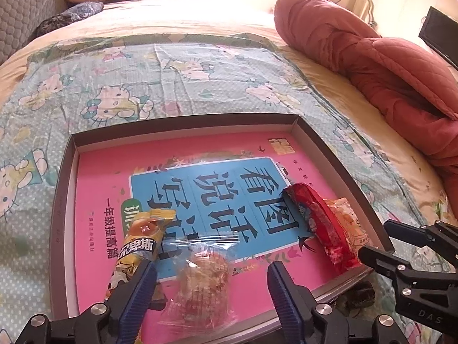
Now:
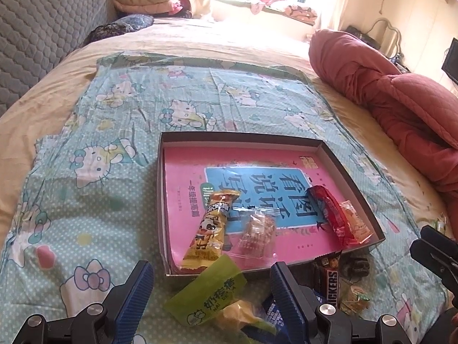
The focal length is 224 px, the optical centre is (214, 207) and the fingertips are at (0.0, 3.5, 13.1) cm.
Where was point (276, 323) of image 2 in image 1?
out of view
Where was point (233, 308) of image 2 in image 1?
out of view
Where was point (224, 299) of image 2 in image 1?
out of view
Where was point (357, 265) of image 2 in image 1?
[358, 297]
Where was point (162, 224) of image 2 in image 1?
[66, 276]
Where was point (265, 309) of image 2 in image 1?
out of view
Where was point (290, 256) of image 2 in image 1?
[260, 304]
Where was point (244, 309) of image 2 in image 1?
out of view
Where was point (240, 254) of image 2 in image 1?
[176, 319]
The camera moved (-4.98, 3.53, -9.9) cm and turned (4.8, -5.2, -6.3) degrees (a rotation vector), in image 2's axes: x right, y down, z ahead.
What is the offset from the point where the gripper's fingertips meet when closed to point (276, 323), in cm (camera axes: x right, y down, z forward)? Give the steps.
In image 1: out of view, so can't triangulate
Estimated depth ≈ 18.9 cm
Right of the camera ≈ 6.0 cm
Down from the camera ≈ 11.1 cm
Offset = (right, down, depth) - fingertips = (6.0, 11.1, 18.9) - (0.0, 3.5, 13.1) = (6.0, 7.6, 5.8) cm
If I closed now, would that point be between the fingertips? no
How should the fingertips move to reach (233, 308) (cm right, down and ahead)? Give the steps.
In image 1: out of view, so can't triangulate
Estimated depth ≈ 18.3 cm
Right of the camera ≈ 1.7 cm
Down from the camera ≈ 8.9 cm
Offset = (right, down, depth) - fingertips = (1.7, 8.9, 18.3) - (0.0, 3.5, 13.1) = (1.7, 5.4, 5.2) cm
If I closed now, would that point be between the fingertips? no
